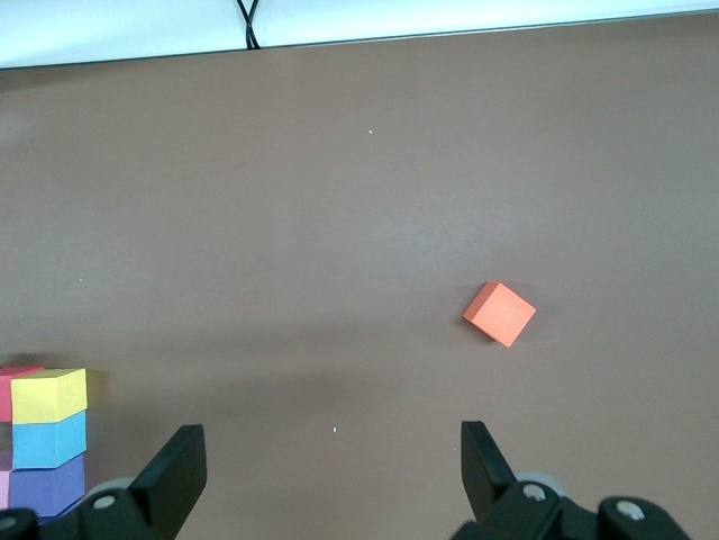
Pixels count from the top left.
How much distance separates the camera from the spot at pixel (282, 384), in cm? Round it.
Depth: 63 centimeters.

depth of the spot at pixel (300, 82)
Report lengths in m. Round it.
It's roughly 0.63 meters from the lens.

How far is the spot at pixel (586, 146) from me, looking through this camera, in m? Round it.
The camera is 0.61 meters from the spot at pixel (586, 146).

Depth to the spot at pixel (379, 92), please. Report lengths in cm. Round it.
Maybe 62 centimeters.

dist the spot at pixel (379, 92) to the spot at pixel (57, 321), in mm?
About 579 millimeters.

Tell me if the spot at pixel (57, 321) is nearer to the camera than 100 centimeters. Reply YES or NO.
YES

